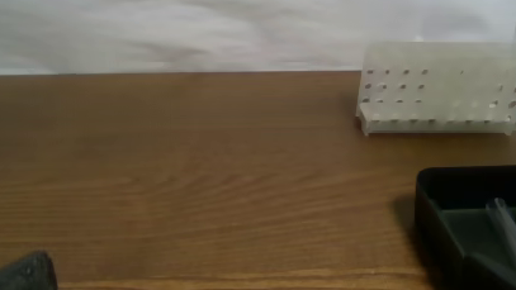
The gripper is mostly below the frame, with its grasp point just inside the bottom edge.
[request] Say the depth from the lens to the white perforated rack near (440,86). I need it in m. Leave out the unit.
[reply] 0.456
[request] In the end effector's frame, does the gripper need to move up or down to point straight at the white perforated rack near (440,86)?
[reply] down
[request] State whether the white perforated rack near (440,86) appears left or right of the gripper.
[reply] right
